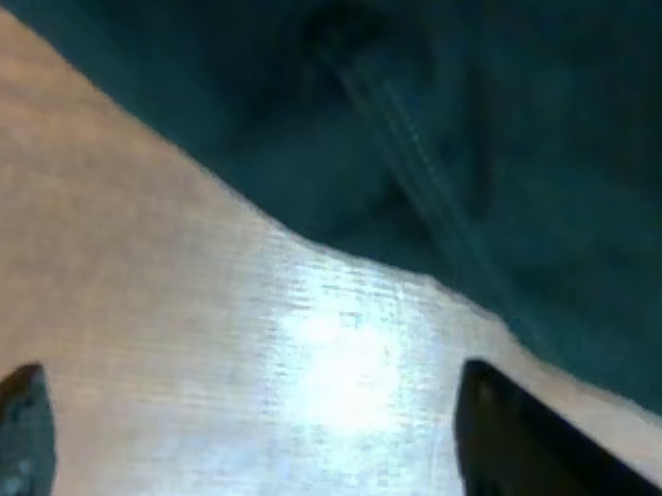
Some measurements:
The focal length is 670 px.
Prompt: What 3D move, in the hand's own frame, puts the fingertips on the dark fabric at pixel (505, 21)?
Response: right: 55 mm; up: 36 mm; forward: 75 mm

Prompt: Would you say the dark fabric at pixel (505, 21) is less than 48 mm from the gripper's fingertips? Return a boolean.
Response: false

